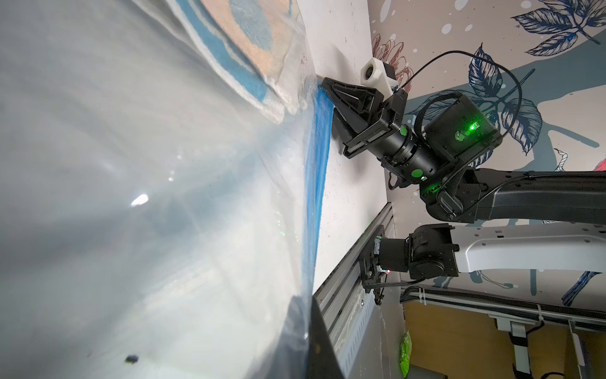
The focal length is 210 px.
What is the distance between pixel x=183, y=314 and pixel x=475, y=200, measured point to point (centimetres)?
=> 36.5
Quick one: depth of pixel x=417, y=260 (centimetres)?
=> 39.3
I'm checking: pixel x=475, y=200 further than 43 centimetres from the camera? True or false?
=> false
